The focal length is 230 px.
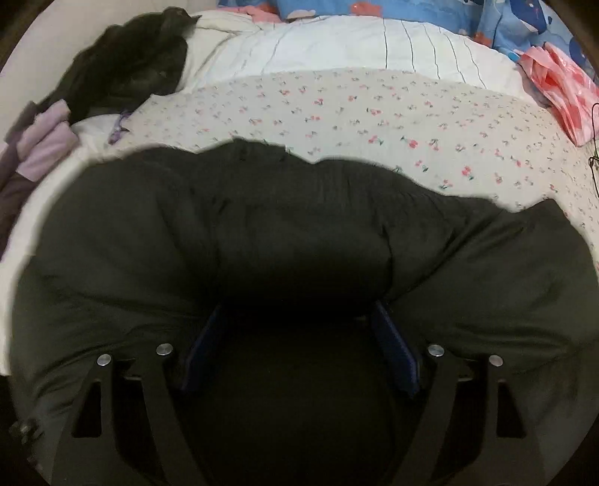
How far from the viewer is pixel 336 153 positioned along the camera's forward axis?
0.748ft

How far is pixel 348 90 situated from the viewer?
283mm

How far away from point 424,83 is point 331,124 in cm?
22.9

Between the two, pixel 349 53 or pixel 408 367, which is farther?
pixel 349 53

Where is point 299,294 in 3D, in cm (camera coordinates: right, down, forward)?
(0.1, 2.5, 11.0)

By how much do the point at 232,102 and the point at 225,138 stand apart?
0.331 feet

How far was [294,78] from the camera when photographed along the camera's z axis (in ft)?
1.058

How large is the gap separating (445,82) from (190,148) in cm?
46.2

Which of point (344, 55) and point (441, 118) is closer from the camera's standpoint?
point (441, 118)

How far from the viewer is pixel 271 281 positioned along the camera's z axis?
110 mm

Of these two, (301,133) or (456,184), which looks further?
(301,133)

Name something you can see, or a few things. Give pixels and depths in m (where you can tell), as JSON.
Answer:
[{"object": "dark jacket", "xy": [299, 232]}, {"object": "cherry-print sheet", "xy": [374, 111], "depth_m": 0.253}]

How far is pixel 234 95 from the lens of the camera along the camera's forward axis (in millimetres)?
328

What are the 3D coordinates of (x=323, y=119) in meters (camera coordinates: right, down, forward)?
(0.033, -0.155, 0.259)

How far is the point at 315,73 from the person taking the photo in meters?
0.321

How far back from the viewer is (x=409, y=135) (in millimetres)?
223

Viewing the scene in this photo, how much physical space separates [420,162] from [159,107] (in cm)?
48.3

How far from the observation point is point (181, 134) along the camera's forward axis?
0.971 feet
